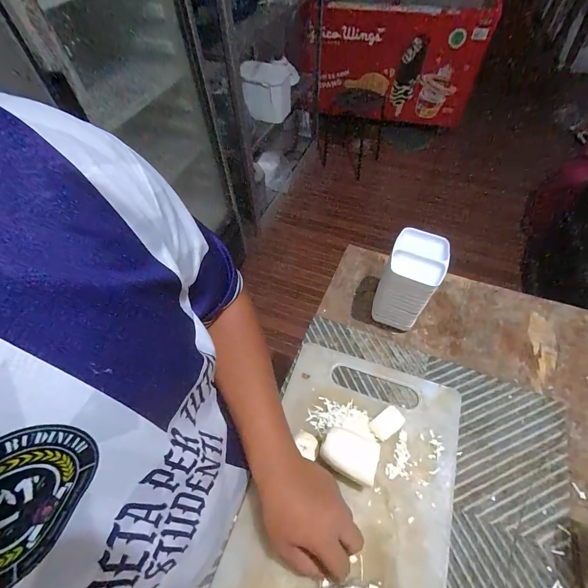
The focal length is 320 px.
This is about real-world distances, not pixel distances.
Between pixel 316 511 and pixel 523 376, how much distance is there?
0.391 m

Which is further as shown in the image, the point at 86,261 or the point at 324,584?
the point at 324,584

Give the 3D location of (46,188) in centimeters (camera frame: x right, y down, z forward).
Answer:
(-15.7, -6.7, 20.5)

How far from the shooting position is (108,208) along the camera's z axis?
0.703ft

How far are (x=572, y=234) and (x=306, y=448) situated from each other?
119.3 cm

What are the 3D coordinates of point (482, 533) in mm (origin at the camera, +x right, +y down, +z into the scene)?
(230, 293, 396)

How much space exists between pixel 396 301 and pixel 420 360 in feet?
0.359

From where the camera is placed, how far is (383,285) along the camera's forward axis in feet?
1.608

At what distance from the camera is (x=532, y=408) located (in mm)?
478

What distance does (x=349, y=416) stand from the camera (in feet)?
1.503

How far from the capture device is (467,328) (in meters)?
0.576

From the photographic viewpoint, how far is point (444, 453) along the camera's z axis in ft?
1.448

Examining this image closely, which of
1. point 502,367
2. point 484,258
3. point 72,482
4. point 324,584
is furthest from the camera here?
point 484,258

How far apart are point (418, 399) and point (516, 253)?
3.387 ft

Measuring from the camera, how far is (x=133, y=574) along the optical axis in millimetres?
232

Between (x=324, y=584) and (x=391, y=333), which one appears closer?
(x=324, y=584)

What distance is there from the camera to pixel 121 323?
0.832 feet

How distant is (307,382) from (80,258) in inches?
14.27

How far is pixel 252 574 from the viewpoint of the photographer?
1.234 feet

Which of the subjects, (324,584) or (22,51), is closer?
(324,584)

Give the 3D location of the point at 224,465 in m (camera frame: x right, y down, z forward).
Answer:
(-0.073, 0.181, 0.340)

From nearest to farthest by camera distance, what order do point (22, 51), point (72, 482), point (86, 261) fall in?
point (72, 482) → point (86, 261) → point (22, 51)
